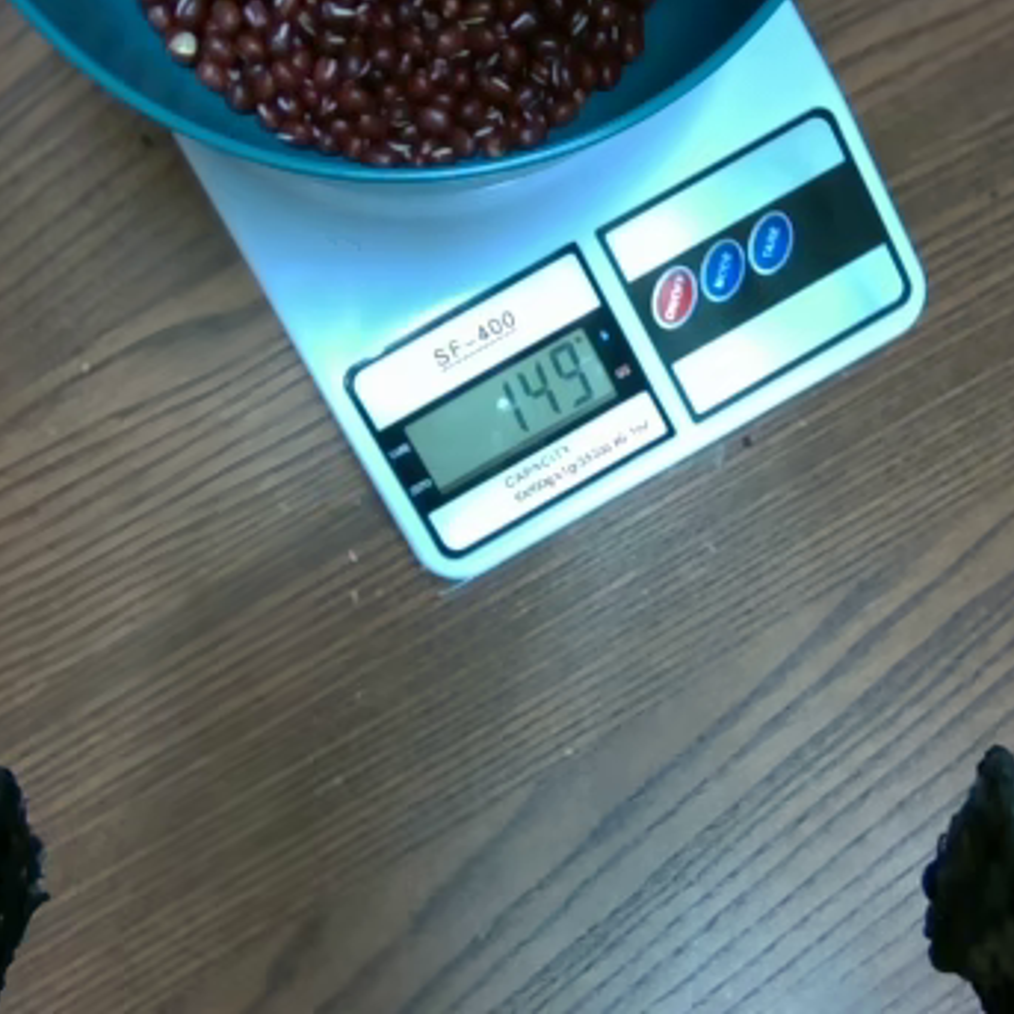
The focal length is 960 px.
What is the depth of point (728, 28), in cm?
17.5
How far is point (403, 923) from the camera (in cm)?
26.2
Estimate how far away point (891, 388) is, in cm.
26.6
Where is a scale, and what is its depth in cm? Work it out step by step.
Position in the image: (551, 320)
Edges: (312, 368), (831, 79)
Span in pixels = √((831 - 312)² + (368 - 79)²) = 594 px
Real span ≈ 15.0 cm
Depth = focal length · real span / span in pixels = 960 · 15.0 / 594 = 24.2 cm
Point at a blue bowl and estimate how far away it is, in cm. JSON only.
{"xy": [104, 13], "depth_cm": 18.9}
